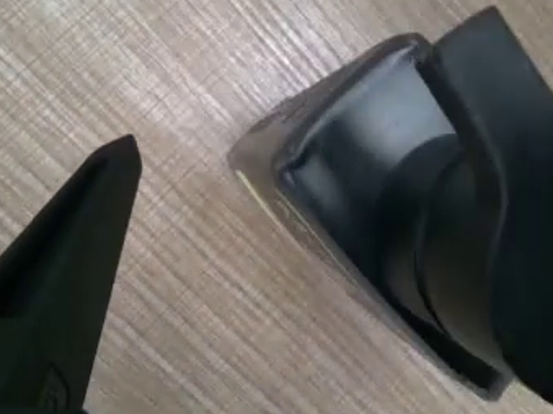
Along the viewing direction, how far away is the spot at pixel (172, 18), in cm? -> The depth is 17.0 centimetres.
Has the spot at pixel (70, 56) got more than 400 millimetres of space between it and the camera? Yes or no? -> No.
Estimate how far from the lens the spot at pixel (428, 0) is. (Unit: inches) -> Depth: 6.9 inches.
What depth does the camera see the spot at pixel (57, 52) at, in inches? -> I'd say 6.5 inches.
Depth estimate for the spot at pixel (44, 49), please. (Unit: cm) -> About 16.4 centimetres from the camera.
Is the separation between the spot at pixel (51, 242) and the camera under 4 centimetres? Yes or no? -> No.
